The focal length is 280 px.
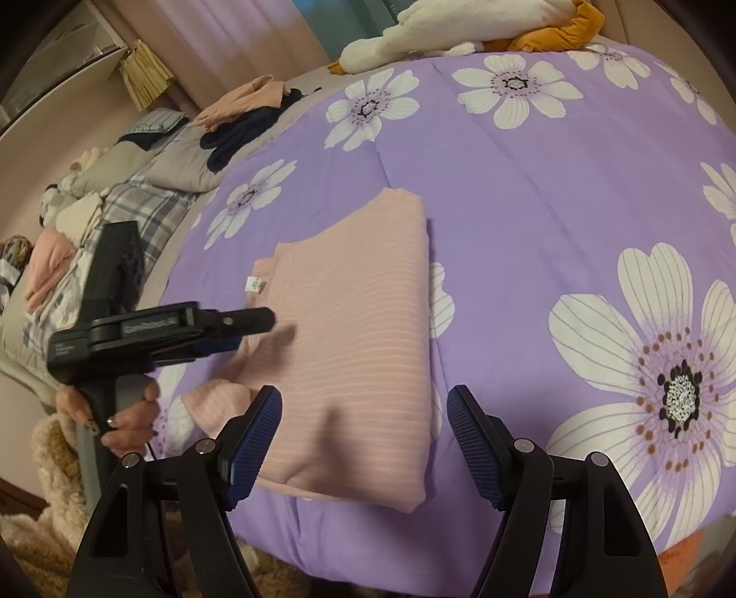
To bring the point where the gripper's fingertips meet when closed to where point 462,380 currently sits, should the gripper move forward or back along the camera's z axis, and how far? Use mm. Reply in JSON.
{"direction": "forward", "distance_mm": 46}

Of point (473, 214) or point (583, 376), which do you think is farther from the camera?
point (473, 214)

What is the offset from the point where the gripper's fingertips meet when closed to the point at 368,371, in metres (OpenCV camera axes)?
(-0.001, -0.003, 0.041)

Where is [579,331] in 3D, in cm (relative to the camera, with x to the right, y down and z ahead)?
(14.3, 1.0, 15.2)

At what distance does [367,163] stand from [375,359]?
337 mm

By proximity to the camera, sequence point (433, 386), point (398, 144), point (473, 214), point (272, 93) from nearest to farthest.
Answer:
point (433, 386) < point (473, 214) < point (398, 144) < point (272, 93)

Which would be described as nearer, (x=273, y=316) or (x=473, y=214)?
(x=273, y=316)

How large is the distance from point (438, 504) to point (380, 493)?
0.142 ft

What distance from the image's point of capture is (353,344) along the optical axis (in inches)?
7.33

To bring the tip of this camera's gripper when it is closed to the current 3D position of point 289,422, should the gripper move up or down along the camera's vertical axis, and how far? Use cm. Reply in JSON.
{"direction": "down", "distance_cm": 3.4}

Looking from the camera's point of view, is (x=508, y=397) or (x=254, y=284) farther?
(x=254, y=284)

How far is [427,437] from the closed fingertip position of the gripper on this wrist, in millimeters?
48

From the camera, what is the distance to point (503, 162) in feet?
0.886

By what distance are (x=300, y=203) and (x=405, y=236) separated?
0.867 ft

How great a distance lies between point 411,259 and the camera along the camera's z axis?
20.5 cm

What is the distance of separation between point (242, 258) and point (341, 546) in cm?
39.5

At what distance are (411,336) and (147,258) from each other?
33.20 inches

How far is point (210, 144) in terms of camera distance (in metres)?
0.621

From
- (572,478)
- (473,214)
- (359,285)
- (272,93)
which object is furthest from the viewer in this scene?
(272,93)

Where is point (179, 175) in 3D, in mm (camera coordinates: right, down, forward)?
(-629, -471, 709)

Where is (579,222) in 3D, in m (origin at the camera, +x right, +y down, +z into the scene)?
(0.190, -0.084, 0.192)

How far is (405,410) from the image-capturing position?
0.150 meters

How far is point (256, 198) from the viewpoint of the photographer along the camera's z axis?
51.3 centimetres

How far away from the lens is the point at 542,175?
0.776 feet

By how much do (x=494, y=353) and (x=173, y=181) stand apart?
1036 millimetres

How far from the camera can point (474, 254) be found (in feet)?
0.730

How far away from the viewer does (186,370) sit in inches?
12.66
